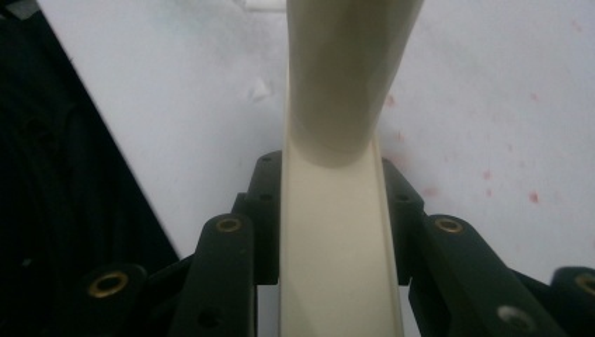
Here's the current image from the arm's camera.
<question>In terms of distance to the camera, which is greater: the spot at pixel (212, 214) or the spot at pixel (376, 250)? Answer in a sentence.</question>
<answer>Of the two, the spot at pixel (212, 214) and the spot at pixel (376, 250), the farther is the spot at pixel (212, 214).</answer>
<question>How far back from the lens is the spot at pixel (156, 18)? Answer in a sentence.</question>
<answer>From the viewpoint of this photo, the spot at pixel (156, 18) is 22.5 centimeters away.</answer>
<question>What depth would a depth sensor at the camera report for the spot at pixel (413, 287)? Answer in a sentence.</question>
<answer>In camera coordinates, the spot at pixel (413, 287) has a depth of 7.5 centimeters.</answer>
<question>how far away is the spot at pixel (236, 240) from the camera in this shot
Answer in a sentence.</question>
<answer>The spot at pixel (236, 240) is at a depth of 6.7 centimeters.</answer>
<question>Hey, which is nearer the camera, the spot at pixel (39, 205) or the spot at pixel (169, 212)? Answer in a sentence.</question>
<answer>Between the spot at pixel (39, 205) and the spot at pixel (169, 212), the one that comes first in depth is the spot at pixel (169, 212).</answer>
